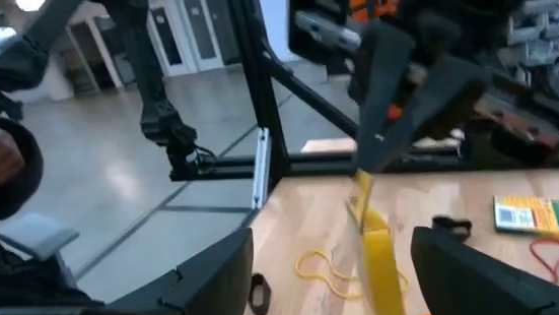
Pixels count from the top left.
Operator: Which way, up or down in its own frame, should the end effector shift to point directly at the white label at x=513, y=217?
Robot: Go down.
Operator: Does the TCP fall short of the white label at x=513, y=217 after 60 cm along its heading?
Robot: No
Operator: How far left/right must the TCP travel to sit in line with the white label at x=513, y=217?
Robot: Should be 26.2 cm to the right.
